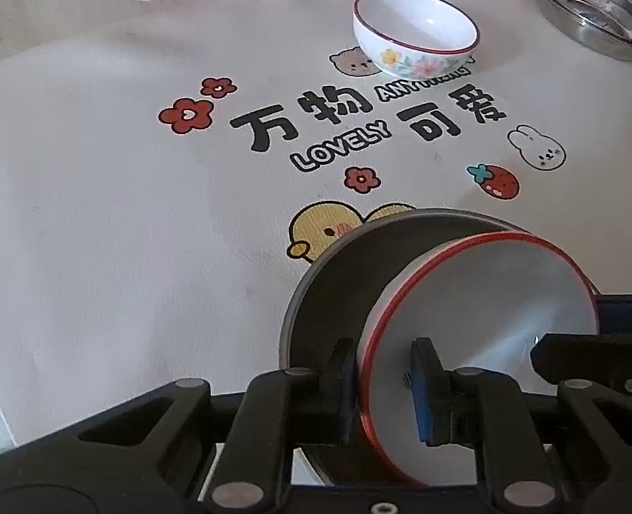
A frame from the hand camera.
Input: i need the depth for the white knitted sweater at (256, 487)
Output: I can't spot any white knitted sweater.
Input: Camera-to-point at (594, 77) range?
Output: Close to 36.9 centimeters.
